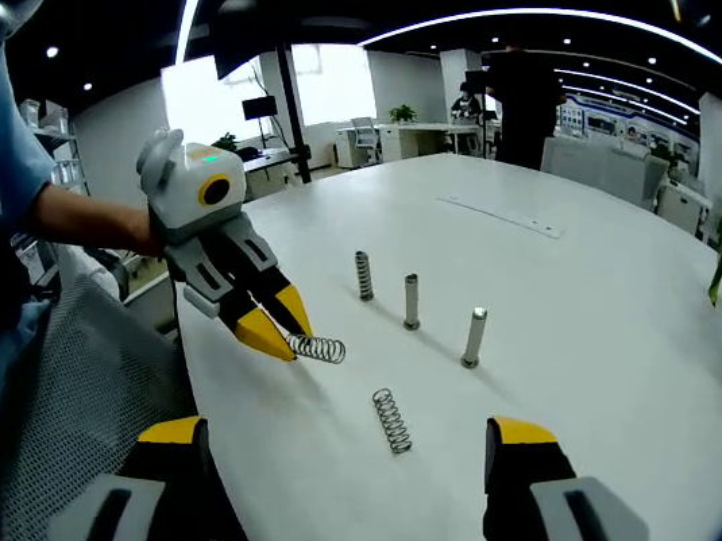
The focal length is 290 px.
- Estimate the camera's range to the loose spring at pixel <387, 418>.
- 19 centimeters
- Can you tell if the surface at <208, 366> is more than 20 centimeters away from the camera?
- yep
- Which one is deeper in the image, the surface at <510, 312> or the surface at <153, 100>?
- the surface at <153, 100>
